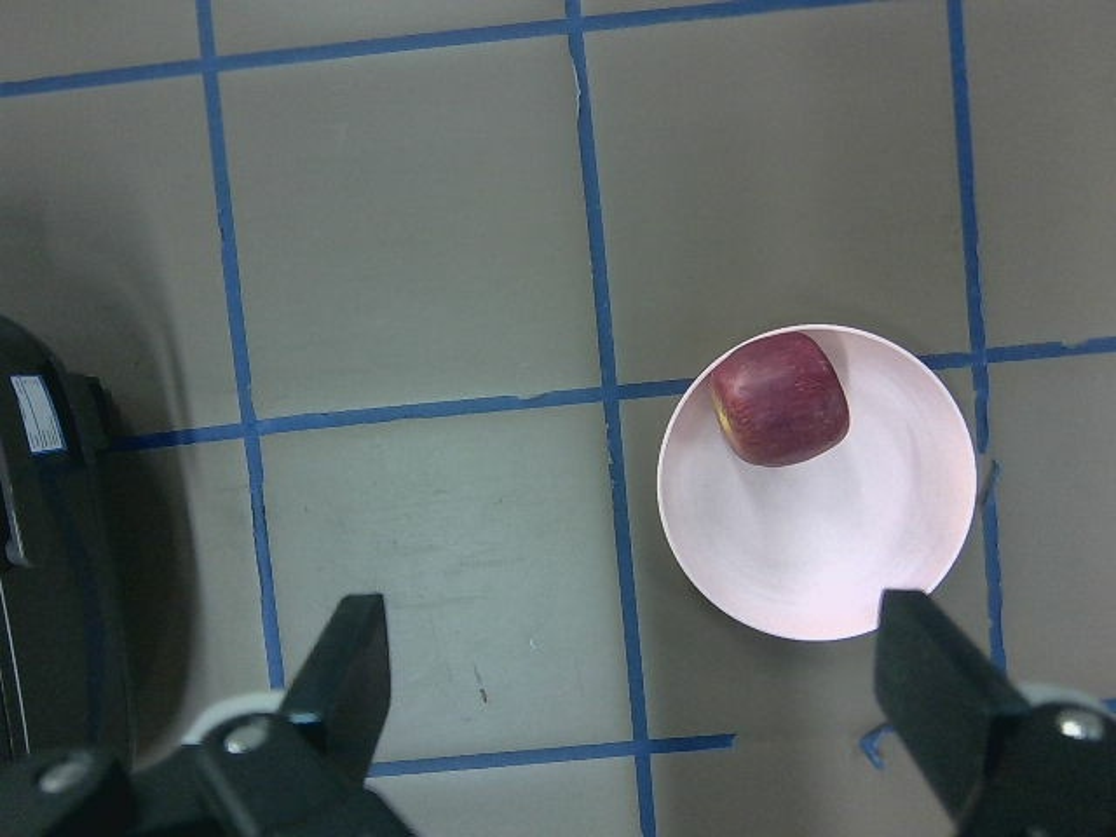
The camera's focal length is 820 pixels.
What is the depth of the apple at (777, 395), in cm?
46.9
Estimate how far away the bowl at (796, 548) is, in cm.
50.4
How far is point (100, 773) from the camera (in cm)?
9.3
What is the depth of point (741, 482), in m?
0.524
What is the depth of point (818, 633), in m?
0.512
